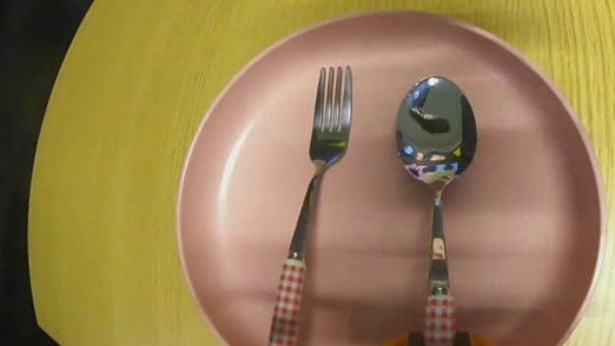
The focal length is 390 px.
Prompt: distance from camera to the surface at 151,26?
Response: Somewhere near 32.2 centimeters.

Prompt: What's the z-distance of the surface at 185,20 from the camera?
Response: 29.5 centimeters or so.

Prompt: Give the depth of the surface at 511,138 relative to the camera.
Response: About 15.0 centimeters.

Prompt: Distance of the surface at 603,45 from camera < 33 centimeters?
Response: Yes

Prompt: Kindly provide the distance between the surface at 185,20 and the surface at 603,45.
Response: Looks like 30.4 centimeters.

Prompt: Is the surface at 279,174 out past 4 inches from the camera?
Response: Yes

